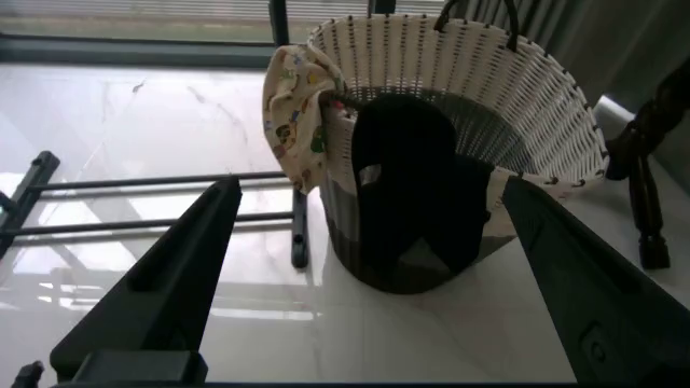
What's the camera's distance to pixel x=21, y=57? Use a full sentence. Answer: Measured from the camera, pixel x=21, y=57 is 130.0 cm away.
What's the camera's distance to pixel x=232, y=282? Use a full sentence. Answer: Measured from the camera, pixel x=232, y=282 is 79.1 cm away.
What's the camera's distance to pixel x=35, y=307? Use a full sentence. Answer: Measured from the camera, pixel x=35, y=307 is 73.0 cm away.
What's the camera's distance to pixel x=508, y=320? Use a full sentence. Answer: Measured from the camera, pixel x=508, y=320 is 76.9 cm away.
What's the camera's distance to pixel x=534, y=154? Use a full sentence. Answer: Measured from the camera, pixel x=534, y=154 is 62.1 cm away.
